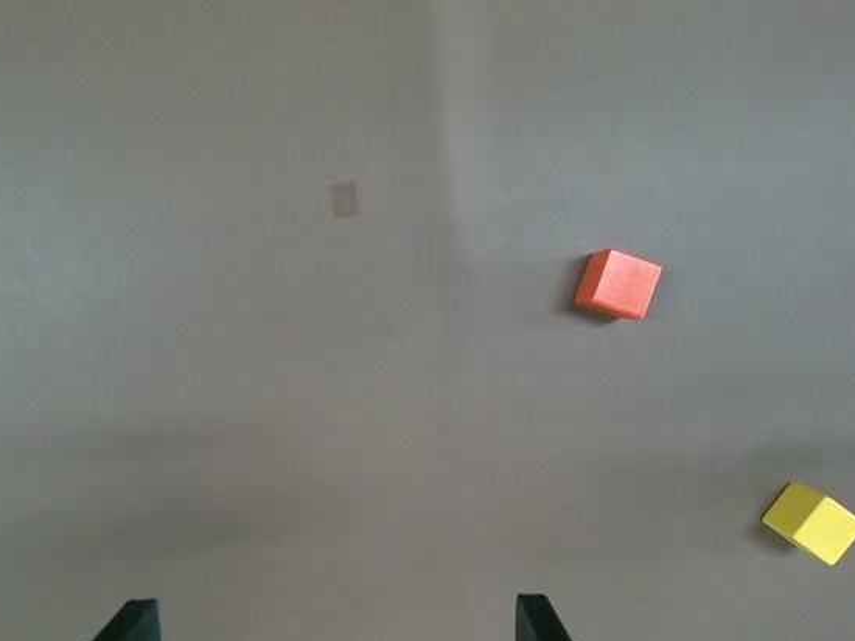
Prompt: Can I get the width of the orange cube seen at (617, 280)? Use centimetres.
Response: Approximately 6.1 centimetres.

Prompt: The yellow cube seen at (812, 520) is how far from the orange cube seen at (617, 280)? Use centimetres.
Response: Approximately 29.1 centimetres.

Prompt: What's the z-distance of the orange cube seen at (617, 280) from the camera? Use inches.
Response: Approximately 20.3 inches.

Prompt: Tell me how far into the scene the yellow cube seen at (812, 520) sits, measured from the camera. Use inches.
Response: Approximately 21.7 inches.

